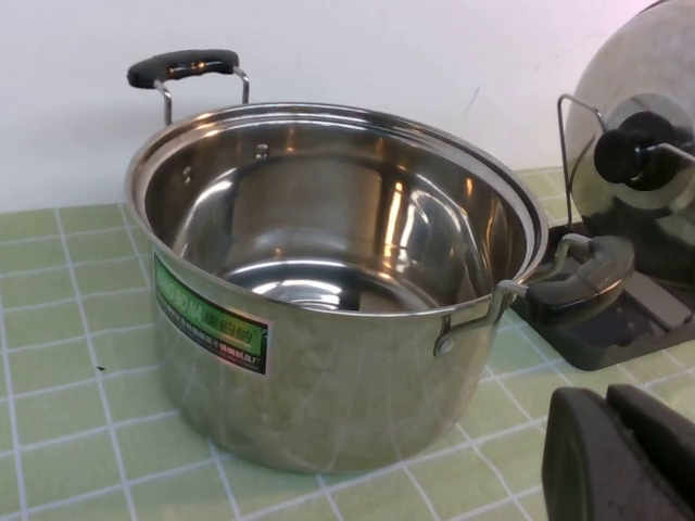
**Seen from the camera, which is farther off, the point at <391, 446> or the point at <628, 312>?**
the point at <628, 312>

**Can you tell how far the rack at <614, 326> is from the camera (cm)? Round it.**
53 cm

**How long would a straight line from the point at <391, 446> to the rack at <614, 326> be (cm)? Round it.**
24 cm

